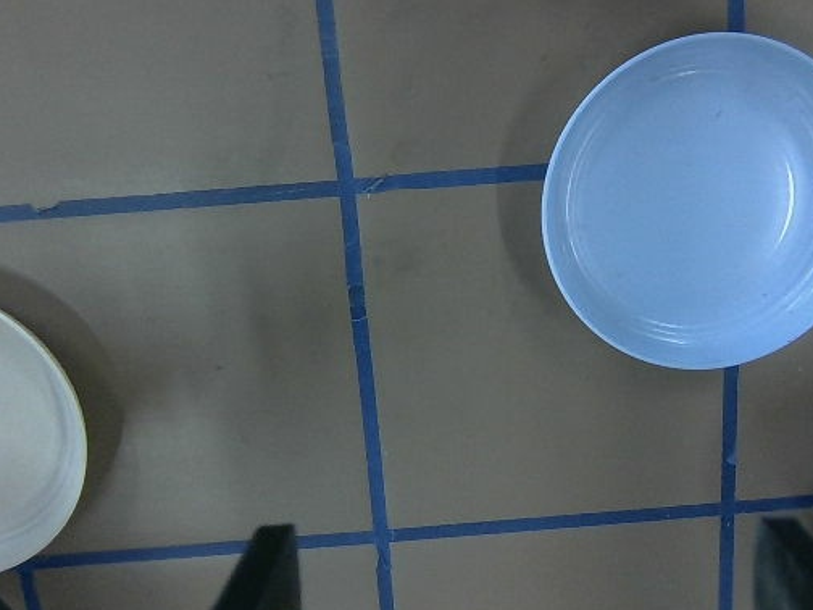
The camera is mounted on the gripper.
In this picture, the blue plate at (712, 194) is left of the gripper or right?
right

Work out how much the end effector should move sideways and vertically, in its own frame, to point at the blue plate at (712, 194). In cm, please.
right 14, up 7

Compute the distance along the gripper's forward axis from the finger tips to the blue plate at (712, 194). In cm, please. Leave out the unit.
31

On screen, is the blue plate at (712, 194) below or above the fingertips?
above

